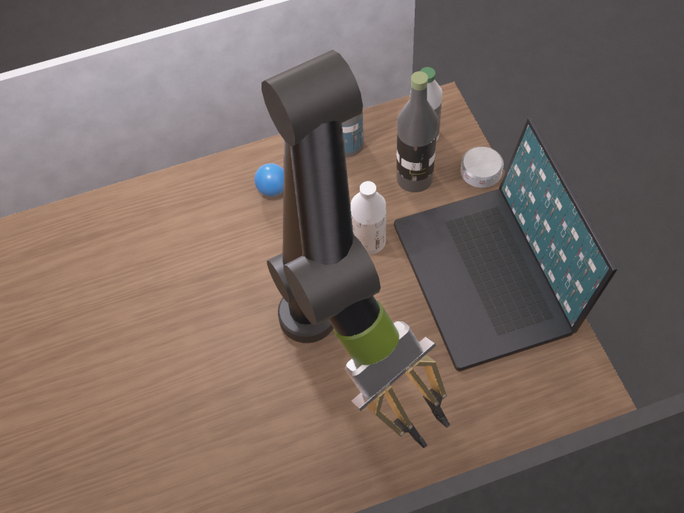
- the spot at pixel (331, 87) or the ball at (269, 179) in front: The spot at pixel (331, 87).
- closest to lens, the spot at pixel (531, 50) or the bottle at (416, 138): The bottle at (416, 138).
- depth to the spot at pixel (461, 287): 5.9 feet.
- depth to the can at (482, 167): 6.3 feet.
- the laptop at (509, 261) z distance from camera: 6.0 feet.
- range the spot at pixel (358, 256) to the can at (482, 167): 2.8 feet.
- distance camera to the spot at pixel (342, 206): 3.6 feet.
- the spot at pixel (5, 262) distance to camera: 6.2 feet.
